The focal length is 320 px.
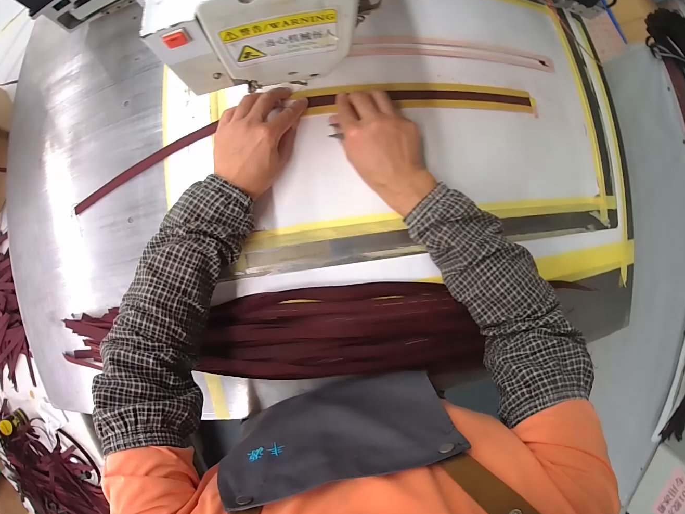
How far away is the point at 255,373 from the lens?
381 mm

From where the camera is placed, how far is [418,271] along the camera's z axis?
415 mm

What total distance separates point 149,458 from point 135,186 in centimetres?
35.6

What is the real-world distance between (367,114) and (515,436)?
1.216ft

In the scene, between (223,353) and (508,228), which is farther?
(508,228)

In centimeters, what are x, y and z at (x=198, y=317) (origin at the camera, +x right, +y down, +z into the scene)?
(-16.3, 6.7, 33.0)

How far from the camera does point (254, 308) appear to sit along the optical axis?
40.6 centimetres

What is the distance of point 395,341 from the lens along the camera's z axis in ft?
1.33

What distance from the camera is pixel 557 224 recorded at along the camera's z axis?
43.8 centimetres

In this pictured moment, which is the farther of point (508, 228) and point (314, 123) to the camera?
point (508, 228)

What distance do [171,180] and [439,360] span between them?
0.46 m

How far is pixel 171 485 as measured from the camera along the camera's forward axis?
0.637 feet

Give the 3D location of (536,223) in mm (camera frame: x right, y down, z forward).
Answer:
(307, -57, 437)

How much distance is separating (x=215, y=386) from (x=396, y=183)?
377 millimetres

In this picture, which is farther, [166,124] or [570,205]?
[570,205]

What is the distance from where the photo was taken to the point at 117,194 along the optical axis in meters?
0.38

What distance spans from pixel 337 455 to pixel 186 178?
0.38m

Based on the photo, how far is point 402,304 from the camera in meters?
0.41

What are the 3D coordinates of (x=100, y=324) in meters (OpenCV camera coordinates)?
(-0.361, 0.095, 0.365)

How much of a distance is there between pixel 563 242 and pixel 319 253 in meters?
0.39

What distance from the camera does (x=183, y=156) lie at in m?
0.38
